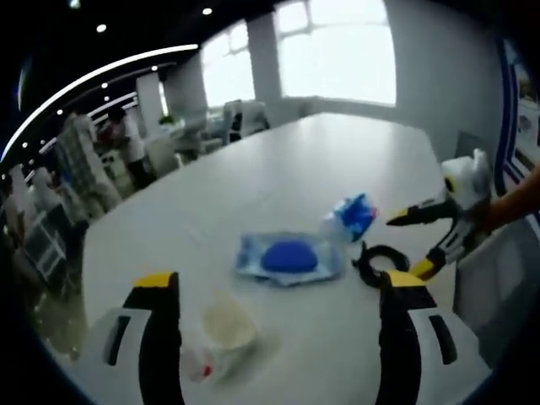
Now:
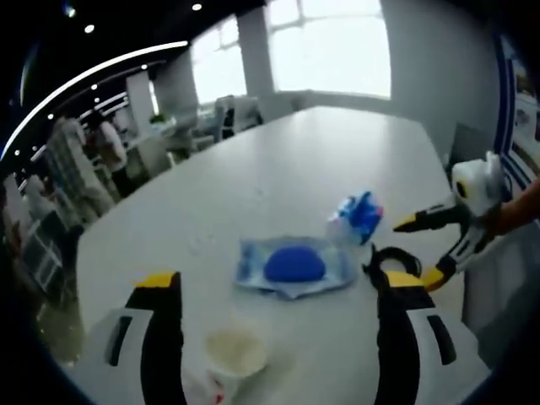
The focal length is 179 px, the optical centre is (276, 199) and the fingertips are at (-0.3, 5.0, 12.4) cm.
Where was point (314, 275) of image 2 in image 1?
[306, 266]
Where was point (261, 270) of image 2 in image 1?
[259, 260]
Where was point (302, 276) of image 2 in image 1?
[295, 267]
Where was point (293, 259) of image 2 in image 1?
[288, 252]
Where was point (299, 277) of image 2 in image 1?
[293, 267]
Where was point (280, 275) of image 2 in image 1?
[276, 265]
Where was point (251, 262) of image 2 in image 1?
[249, 253]
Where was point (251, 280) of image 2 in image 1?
[249, 268]
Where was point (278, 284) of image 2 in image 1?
[273, 273]
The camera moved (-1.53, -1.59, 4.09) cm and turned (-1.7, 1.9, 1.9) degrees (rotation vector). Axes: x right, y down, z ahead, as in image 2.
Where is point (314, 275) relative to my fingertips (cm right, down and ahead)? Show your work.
Match in image 1: (306, 266)
Lens distortion: too large to triangulate
Estimated depth ~ 28.7 cm
Right of the camera ~ 6.5 cm
Down from the camera ~ 13.3 cm
Offset = (right, down, depth) - fingertips = (6.5, 13.3, 28.7) - (-0.3, 5.0, 12.4) = (6.8, 8.3, 16.3) cm
Between the fingers? no
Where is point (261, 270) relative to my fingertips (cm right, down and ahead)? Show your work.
Match in image 1: (259, 260)
Lens distortion: too large to triangulate
Estimated depth ~ 31.0 cm
Right of the camera ~ -2.7 cm
Down from the camera ~ 13.1 cm
Offset = (right, down, depth) - fingertips = (-2.7, 13.1, 31.0) - (-0.3, 5.0, 12.4) = (-2.4, 8.1, 18.6) cm
Between the fingers? no
